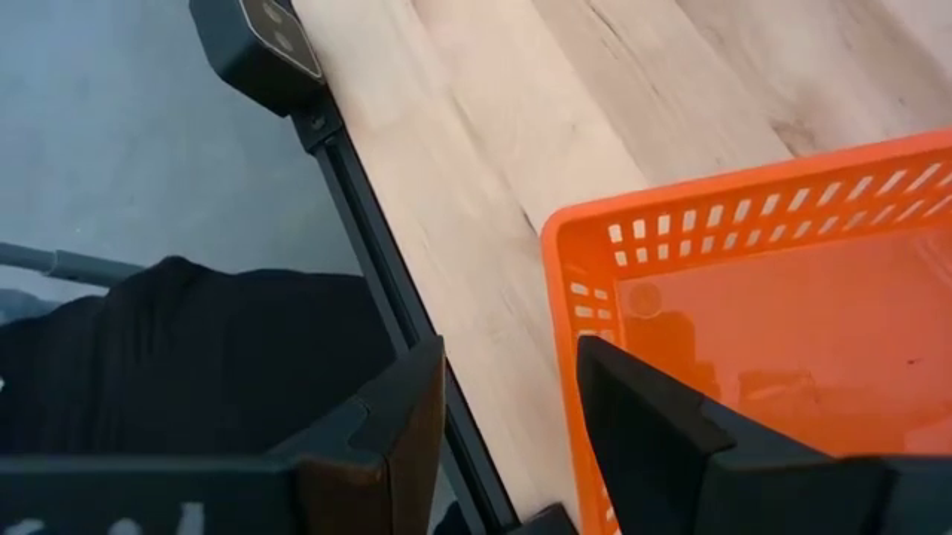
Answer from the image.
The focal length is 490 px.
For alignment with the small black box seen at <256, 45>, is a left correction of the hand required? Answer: yes
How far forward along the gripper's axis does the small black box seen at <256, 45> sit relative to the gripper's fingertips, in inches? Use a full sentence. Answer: Projected onto the approach axis, the distance from the fingertips to the small black box seen at <256, 45> comes to 4.8 inches.
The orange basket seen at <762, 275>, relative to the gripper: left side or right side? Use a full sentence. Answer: Horizontally, the orange basket seen at <762, 275> is offset from the gripper to the right.
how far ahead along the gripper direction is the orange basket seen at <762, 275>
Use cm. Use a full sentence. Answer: In the gripper's forward direction, the gap from the tips to the orange basket seen at <762, 275> measures 6.0 centimeters.
